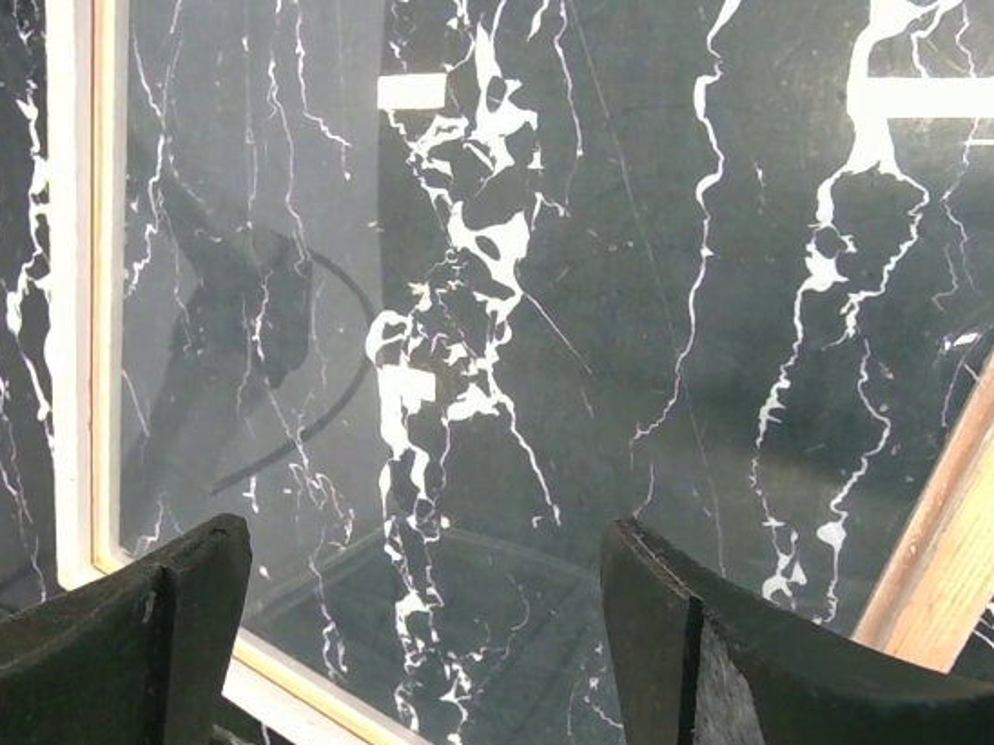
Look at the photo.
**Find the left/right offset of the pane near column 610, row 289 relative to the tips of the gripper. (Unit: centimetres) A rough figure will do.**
Roughly 5 centimetres to the right.

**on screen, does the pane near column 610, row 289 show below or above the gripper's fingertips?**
In the picture, the pane near column 610, row 289 is above the gripper's fingertips.

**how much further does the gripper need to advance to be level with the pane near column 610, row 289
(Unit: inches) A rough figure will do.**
The pane near column 610, row 289 is 4 inches ahead.

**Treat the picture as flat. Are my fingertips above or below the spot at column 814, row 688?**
The fingertips appear above the spot at column 814, row 688 in the picture.

